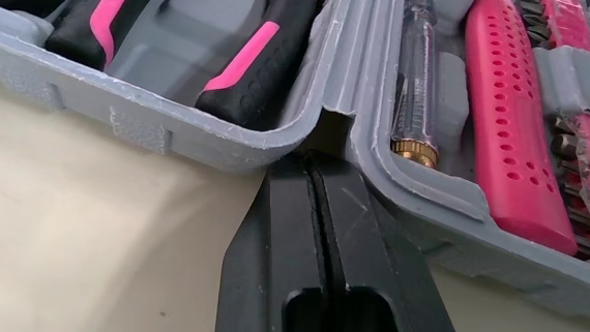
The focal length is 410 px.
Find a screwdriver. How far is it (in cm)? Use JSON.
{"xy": [515, 178], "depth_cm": 9.3}
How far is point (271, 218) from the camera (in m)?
0.07
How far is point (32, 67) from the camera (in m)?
0.07
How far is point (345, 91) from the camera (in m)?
0.09
